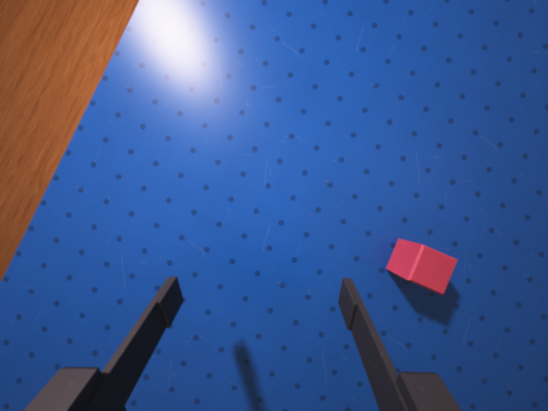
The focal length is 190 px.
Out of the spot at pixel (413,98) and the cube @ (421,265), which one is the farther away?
I'd go with the spot at pixel (413,98).

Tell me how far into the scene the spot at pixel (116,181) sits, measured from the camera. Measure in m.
0.165 m from the camera.

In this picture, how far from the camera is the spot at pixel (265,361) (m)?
It's 0.163 m away.

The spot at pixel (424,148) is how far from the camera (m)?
Depth: 0.166 m.

